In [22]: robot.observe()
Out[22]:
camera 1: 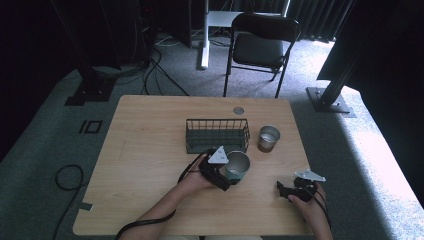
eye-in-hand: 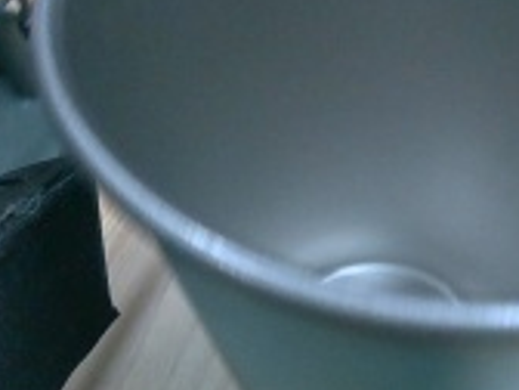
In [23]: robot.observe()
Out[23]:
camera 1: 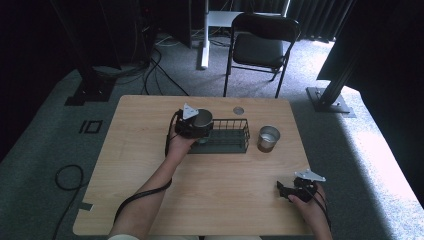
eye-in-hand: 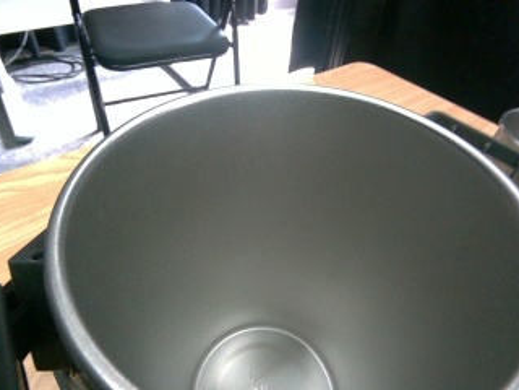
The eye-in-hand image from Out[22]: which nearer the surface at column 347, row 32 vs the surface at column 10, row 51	the surface at column 347, row 32
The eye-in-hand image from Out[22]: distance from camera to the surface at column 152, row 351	17.1cm
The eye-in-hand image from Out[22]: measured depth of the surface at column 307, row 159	13.9cm
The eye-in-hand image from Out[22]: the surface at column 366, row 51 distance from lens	12.4cm
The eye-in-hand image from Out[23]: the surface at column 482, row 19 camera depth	111.7cm
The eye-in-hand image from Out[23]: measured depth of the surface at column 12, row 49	163.5cm
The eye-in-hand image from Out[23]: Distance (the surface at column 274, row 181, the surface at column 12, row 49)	207.1cm
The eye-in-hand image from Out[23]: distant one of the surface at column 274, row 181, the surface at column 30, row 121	the surface at column 30, row 121
